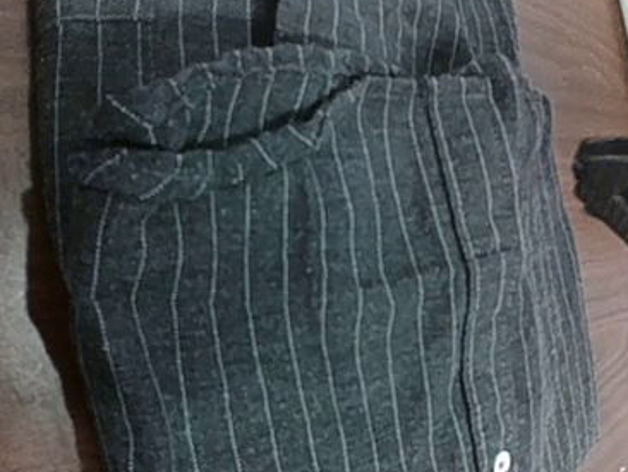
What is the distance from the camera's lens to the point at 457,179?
20.5 centimetres

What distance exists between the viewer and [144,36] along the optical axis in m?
0.155

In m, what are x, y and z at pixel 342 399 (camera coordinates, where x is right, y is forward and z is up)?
(0.008, 0.164, -0.048)

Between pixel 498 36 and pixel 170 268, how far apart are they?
0.222 meters

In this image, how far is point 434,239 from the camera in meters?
0.190

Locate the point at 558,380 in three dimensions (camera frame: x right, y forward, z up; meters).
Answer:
(0.111, 0.240, -0.064)

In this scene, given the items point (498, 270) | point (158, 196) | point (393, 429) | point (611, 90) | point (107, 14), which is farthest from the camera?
point (611, 90)

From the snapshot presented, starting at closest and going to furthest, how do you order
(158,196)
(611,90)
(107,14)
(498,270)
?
(158,196) → (107,14) → (498,270) → (611,90)

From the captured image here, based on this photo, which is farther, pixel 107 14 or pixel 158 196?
pixel 107 14

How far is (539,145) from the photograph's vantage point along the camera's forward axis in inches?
10.08

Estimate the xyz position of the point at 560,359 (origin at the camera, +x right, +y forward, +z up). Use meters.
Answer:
(0.112, 0.241, -0.055)

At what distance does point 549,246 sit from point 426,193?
0.297 feet

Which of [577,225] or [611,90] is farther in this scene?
[611,90]

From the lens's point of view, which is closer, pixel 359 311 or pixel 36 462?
pixel 36 462

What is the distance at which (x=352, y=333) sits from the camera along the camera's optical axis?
0.552 ft

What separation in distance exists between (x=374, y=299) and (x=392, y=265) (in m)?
0.013

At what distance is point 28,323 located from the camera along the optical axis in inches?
5.37

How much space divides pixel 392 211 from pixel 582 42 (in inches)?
11.81

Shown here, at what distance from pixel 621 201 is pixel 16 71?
193 millimetres

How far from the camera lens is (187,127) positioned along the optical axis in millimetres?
128

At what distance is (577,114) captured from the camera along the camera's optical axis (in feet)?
1.160

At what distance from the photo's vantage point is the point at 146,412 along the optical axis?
124 mm

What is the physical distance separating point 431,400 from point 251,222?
8.4cm
